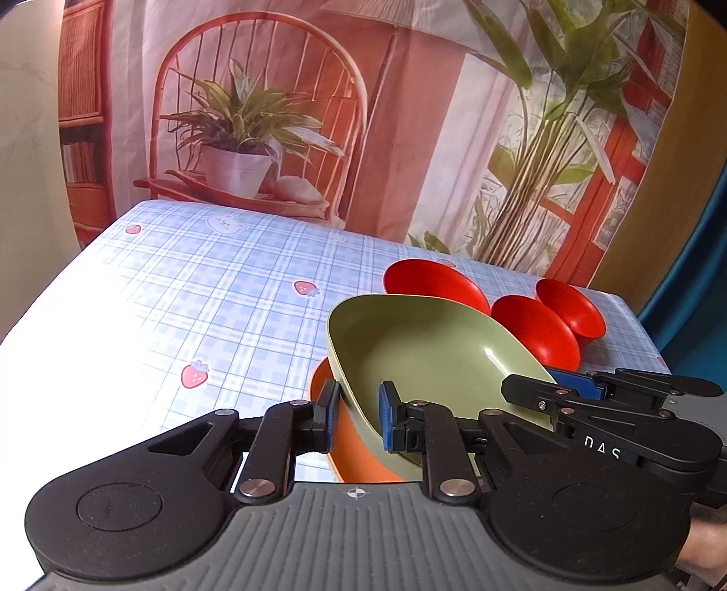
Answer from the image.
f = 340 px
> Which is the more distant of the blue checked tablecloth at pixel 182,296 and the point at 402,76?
the point at 402,76
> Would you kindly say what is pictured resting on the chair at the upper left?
A potted plant
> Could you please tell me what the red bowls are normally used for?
Holding or serving food
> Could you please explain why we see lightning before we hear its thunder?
Light travels much faster than sound.
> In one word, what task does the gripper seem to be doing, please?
Stacking
